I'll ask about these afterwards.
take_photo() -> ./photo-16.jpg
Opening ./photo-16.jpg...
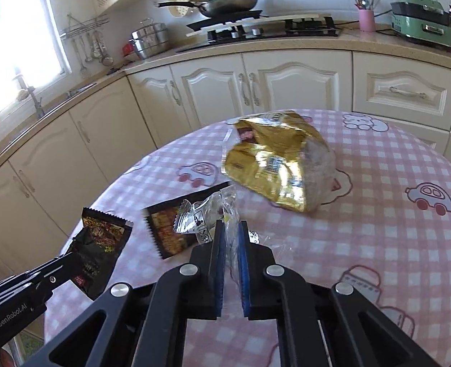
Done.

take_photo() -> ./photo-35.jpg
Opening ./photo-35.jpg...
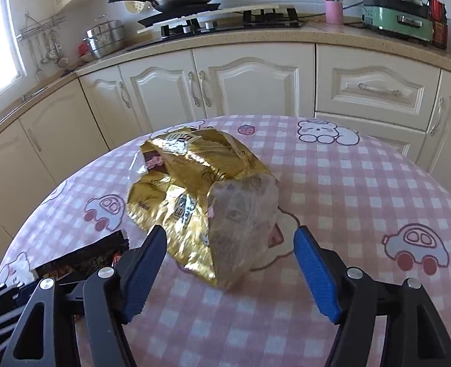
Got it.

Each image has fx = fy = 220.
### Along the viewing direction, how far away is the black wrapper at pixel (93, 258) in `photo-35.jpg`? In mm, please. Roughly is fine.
147 mm

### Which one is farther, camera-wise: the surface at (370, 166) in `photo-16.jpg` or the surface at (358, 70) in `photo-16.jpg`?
The surface at (358, 70) in `photo-16.jpg`

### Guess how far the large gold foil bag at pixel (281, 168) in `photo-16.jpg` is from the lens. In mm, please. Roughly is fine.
228 mm

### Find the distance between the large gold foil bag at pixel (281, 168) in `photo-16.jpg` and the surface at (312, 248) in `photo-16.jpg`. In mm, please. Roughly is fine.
89 mm

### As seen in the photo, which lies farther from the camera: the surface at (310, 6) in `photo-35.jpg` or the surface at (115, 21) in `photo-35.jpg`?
The surface at (115, 21) in `photo-35.jpg`

